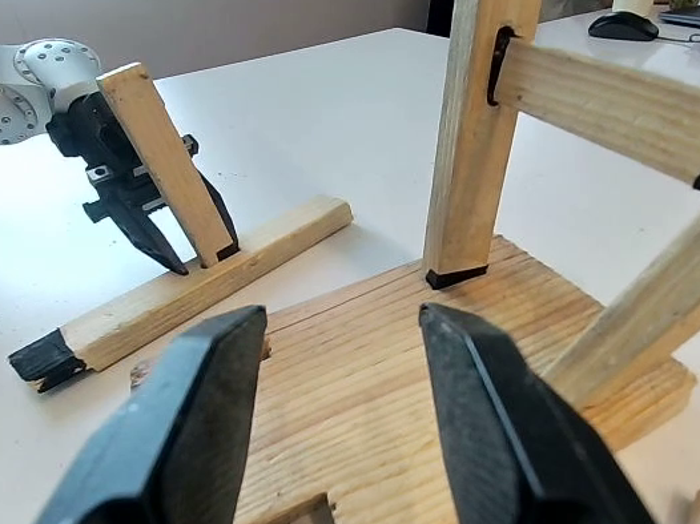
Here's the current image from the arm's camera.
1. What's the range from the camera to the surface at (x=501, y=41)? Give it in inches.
7 in from the camera.
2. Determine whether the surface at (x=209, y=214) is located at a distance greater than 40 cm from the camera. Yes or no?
No
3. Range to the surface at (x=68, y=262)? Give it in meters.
Looks like 0.32 m.
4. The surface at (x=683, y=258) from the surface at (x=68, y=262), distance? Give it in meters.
I get 0.37 m.
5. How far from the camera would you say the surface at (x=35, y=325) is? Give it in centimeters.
The surface at (x=35, y=325) sits about 26 cm away.
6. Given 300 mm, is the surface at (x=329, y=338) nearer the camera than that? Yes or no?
Yes
